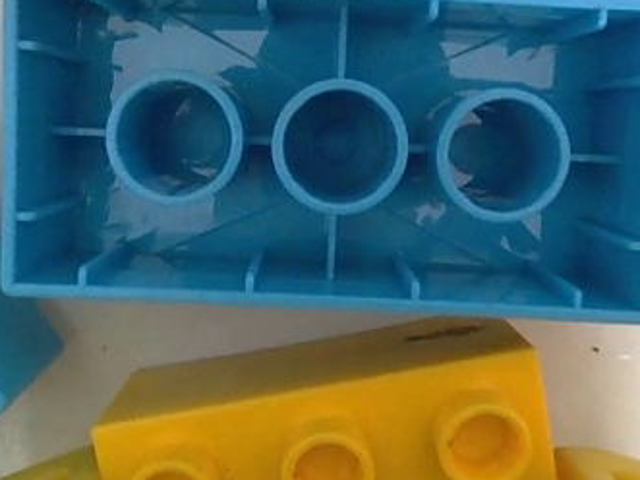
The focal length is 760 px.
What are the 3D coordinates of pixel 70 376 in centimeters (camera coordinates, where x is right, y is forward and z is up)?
(-3.2, 9.8, -1.7)

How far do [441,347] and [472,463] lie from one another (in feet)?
0.04

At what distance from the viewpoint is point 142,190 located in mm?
72

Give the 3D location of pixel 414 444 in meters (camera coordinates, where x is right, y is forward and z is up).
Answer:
(0.010, 0.081, -0.021)

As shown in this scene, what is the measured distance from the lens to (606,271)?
80mm

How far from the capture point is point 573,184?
0.287ft

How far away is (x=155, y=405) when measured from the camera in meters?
0.08

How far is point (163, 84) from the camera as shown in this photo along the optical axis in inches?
2.88

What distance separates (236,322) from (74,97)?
0.03 m

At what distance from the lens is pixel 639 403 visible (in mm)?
101

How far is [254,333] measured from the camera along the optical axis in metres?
0.10

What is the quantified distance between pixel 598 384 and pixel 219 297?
0.06 meters

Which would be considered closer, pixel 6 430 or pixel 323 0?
pixel 323 0

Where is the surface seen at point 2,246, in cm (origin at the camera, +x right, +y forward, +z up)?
(-3.0, 7.2, -0.1)

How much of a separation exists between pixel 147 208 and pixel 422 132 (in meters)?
0.03

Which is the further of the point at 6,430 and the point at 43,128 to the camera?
the point at 6,430

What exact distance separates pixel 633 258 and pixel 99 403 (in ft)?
0.22

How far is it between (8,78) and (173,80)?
0.01m

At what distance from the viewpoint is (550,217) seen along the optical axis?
0.09 meters

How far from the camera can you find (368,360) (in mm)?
86
